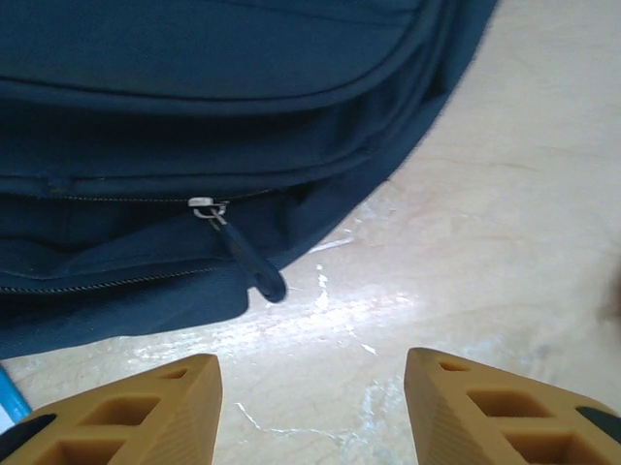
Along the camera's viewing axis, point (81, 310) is 13.1 centimetres out.
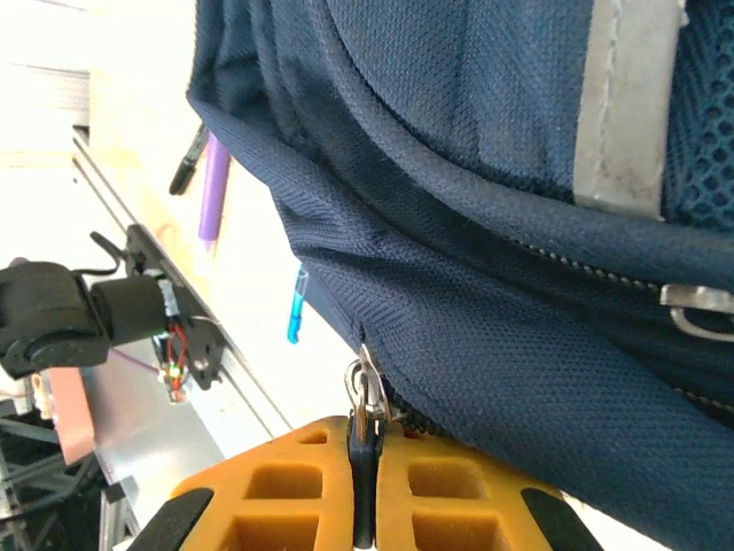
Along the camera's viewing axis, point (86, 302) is 37.7 centimetres out.
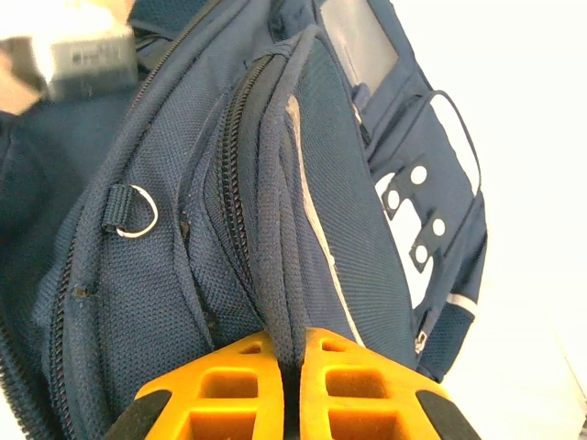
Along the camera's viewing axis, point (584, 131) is 39.7 centimetres out.
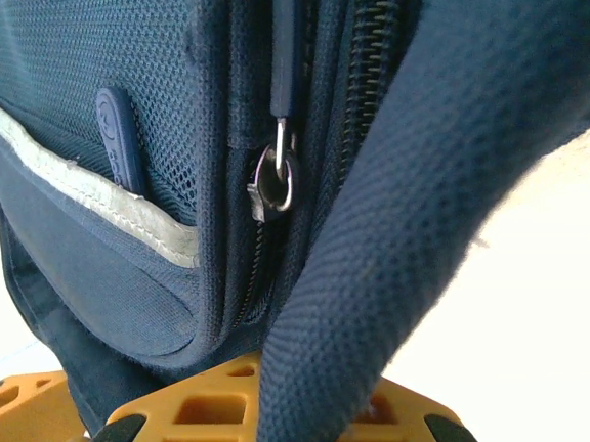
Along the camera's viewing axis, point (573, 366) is 13.1 centimetres out.
